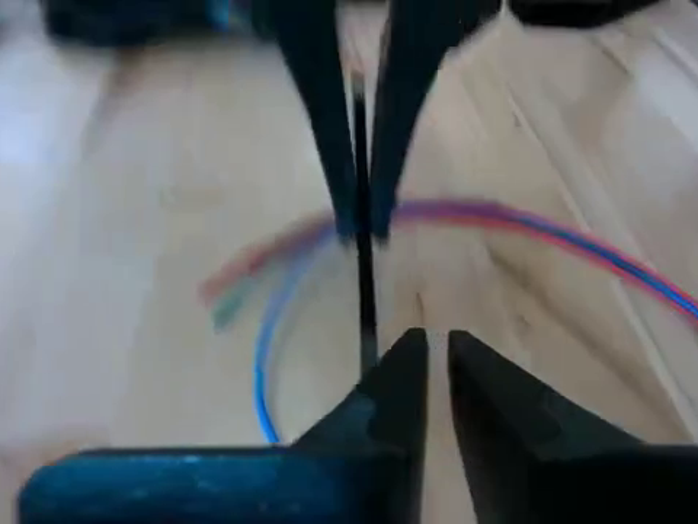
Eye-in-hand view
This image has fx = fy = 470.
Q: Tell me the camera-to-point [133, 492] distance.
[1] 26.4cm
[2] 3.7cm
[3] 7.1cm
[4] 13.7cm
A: 2
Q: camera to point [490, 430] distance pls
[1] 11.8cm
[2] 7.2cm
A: 2
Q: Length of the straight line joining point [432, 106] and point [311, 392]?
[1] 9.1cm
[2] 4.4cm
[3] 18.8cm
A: 3
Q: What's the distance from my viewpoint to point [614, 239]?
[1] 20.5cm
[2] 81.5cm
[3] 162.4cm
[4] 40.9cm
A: 1
